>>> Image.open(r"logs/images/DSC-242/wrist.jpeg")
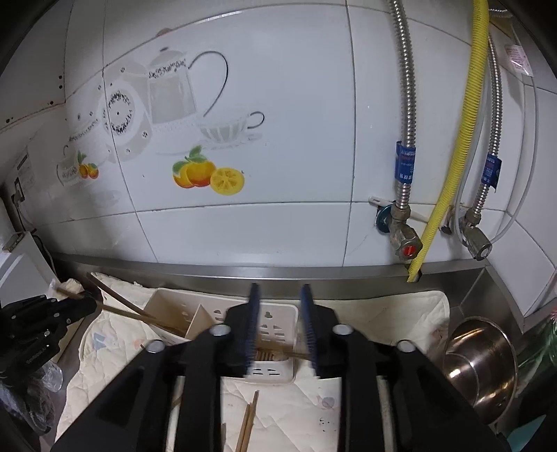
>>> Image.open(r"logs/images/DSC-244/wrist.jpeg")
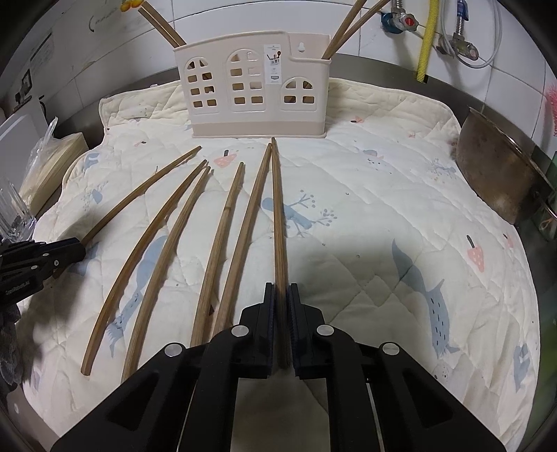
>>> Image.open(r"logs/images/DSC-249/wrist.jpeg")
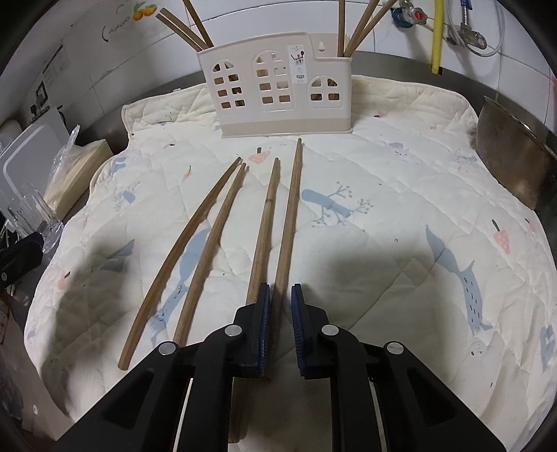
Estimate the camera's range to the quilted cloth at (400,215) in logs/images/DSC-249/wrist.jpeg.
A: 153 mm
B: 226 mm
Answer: A: 153 mm
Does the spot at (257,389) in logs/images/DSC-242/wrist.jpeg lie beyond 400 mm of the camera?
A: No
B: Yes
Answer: A: No
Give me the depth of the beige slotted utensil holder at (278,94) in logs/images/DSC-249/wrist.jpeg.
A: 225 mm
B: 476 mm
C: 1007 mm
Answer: A: 225 mm
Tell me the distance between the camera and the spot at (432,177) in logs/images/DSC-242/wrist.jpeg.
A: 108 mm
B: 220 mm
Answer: B: 220 mm
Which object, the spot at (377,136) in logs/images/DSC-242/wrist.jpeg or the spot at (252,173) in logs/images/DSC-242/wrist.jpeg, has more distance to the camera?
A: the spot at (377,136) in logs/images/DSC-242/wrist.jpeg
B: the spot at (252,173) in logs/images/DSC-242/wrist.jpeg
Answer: B: the spot at (252,173) in logs/images/DSC-242/wrist.jpeg
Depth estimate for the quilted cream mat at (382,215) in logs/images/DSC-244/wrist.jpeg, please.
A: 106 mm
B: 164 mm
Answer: B: 164 mm
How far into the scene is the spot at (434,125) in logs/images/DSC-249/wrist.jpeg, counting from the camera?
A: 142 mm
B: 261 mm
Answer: B: 261 mm
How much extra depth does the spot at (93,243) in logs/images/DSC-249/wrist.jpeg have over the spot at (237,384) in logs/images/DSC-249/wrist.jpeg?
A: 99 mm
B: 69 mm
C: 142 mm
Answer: A: 99 mm
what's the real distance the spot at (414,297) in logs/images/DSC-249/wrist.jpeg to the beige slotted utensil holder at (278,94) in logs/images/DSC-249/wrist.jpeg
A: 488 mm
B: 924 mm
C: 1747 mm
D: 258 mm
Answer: D: 258 mm
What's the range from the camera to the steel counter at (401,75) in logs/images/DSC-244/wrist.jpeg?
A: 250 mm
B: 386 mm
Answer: A: 250 mm
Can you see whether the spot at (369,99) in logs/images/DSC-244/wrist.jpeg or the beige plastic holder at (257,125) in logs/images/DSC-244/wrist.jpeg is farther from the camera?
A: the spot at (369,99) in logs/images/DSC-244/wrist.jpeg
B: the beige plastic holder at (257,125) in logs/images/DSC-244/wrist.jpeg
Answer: A: the spot at (369,99) in logs/images/DSC-244/wrist.jpeg
